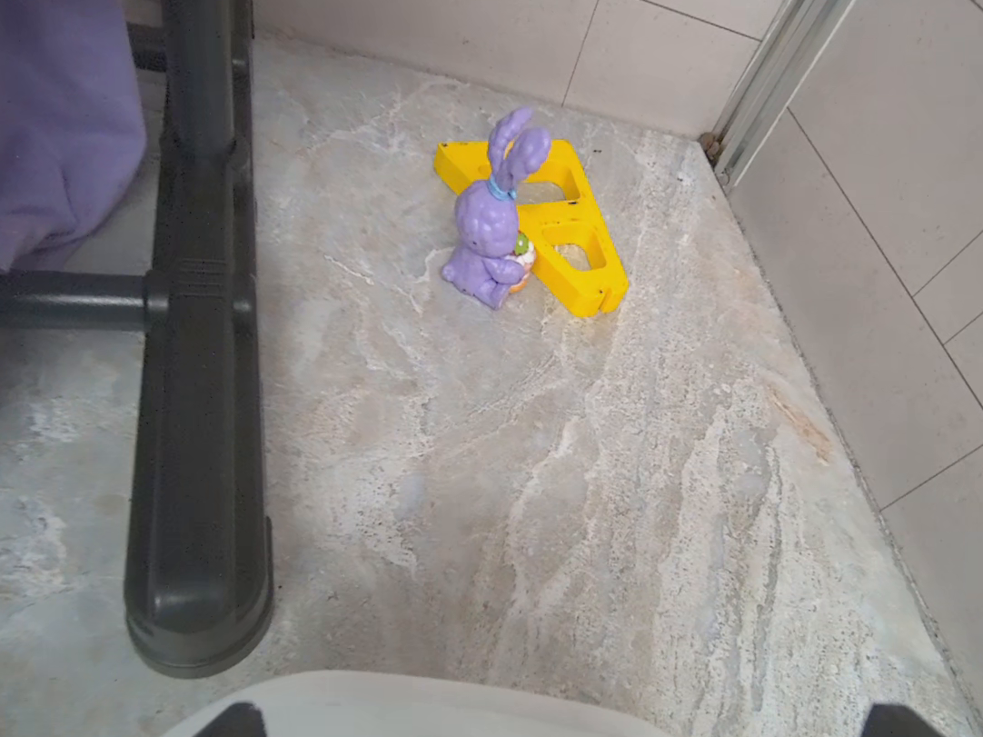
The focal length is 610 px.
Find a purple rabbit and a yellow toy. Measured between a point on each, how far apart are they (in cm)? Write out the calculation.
Purple rabbit: at (487, 272), depth ≈ 31.1 cm
Yellow toy: at (590, 291), depth ≈ 34.1 cm
Offset in the image plane ≈ 5.4 cm
Depth offset = 34.1 - 31.1 = 3.0 cm
Straight-line distance = √(offset in the image plane² + depth offset²) = √(5.4² + 3.0²) = 6.2 cm
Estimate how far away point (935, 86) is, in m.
0.390
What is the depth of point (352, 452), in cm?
25.2
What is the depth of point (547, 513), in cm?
27.0
